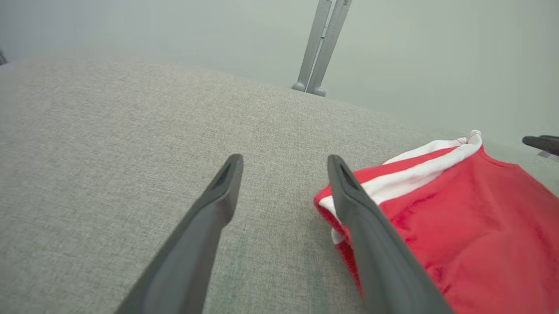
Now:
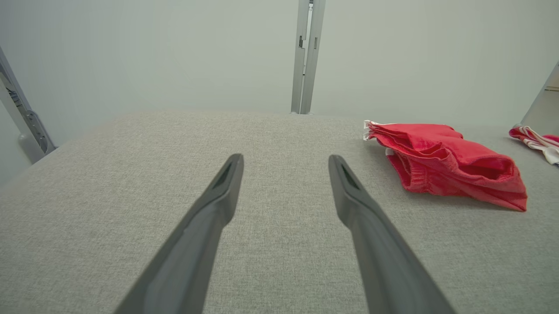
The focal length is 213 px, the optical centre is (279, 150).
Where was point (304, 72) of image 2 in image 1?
[323, 35]
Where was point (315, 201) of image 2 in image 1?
[296, 283]
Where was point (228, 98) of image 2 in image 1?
[221, 50]
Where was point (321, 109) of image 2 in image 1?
[334, 86]
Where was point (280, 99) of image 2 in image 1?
[286, 64]
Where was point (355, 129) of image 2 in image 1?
[380, 136]
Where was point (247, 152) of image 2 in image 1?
[206, 151]
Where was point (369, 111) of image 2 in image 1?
[390, 101]
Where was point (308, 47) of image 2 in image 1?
[336, 0]
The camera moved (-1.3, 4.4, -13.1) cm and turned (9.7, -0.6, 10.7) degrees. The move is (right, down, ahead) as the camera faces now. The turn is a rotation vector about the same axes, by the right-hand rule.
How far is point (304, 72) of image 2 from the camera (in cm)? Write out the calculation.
Same point in image 1: (323, 35)
Lens distortion: small
With the camera's turn undone = (323, 35) rotated by (-9.7, 0.6, -10.7) degrees = (305, 72)
Shift in x = 305 − 304 = 1 px, too small to triangulate
Estimated depth ≈ 74.1 cm
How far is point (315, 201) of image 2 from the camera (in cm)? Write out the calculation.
Same point in image 1: (296, 283)
Lens distortion: small
With the camera's turn undone = (296, 283) rotated by (-9.7, 0.6, -10.7) degrees = (332, 333)
Shift in y = 333 − 201 = 132 px
Pixels from centre = 333 − 150 = 183 px
Depth = (focal length × move down − pixels from centre × move ahead) ÷ shift = (213 × 4.4 − 183 × (-13.1)) ÷ 132 = (937.2 − (-2397.3)) ÷ 132 = 3334.5 ÷ 132 = 25.3 cm
